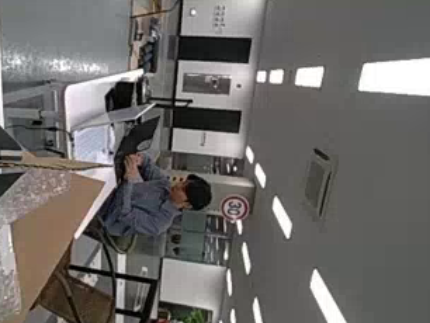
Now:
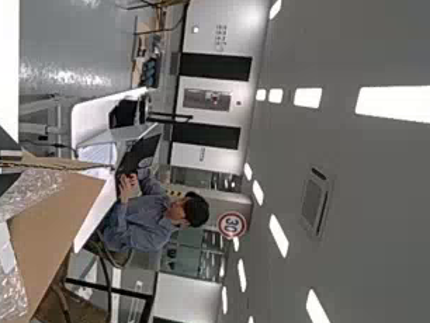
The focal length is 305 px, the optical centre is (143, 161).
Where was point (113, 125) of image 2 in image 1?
[109, 108]
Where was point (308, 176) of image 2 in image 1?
[311, 157]
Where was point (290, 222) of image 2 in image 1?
[293, 203]
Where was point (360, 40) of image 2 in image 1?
[363, 14]
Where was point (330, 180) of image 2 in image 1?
[334, 160]
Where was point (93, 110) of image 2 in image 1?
[88, 92]
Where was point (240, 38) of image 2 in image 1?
[239, 19]
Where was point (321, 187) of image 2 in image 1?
[323, 168]
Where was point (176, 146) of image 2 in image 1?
[176, 132]
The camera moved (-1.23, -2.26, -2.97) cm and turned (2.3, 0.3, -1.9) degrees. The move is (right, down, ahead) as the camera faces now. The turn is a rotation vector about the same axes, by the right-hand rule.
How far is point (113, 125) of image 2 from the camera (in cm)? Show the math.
Same point in image 1: (109, 108)
Lens distortion: small
Corrected for the turn = (109, 108) rotated by (-2.3, -0.3, 1.9) degrees = (109, 119)
Parallax in y = 119 - 125 = -6 px, too small to triangulate
Depth by eye: about 149.0 cm
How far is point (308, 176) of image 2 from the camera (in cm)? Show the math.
Same point in image 1: (311, 157)
Lens distortion: small
Corrected for the turn = (311, 157) rotated by (-2.3, -0.3, 1.9) degrees = (309, 175)
Parallax in x = 309 - 308 = 1 px, too small to triangulate
Depth by eye: about 425.3 cm
